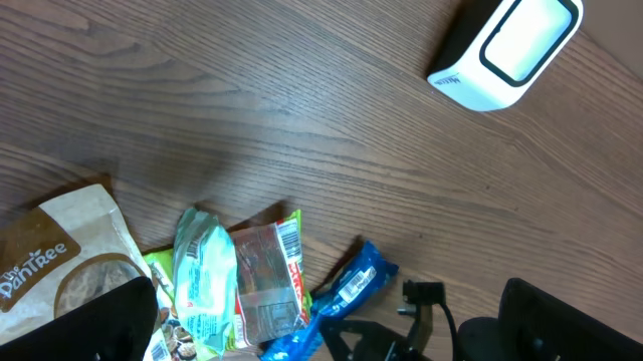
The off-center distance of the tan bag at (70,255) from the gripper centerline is 21.6 centimeters left.
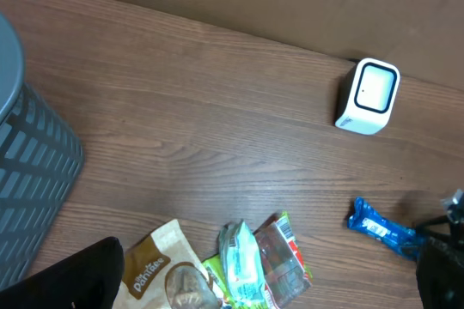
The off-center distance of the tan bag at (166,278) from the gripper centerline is 14.4 centimeters left.
